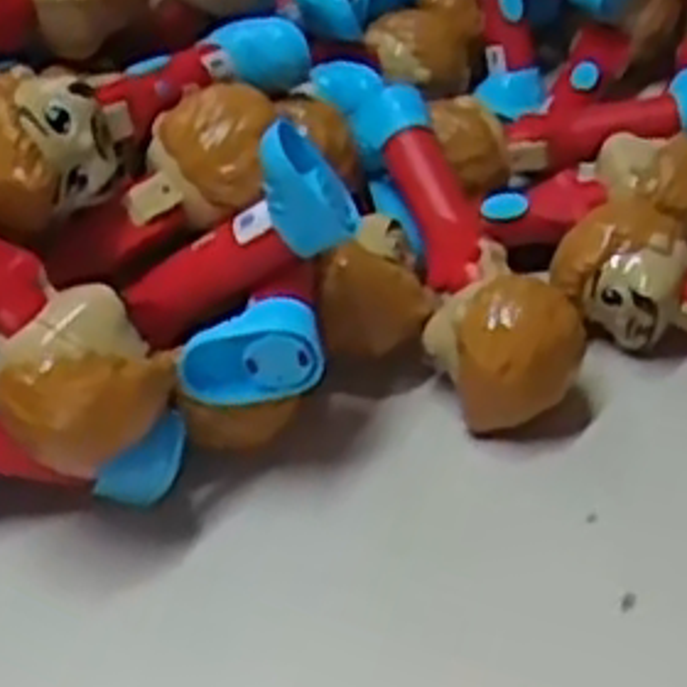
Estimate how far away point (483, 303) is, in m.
0.445
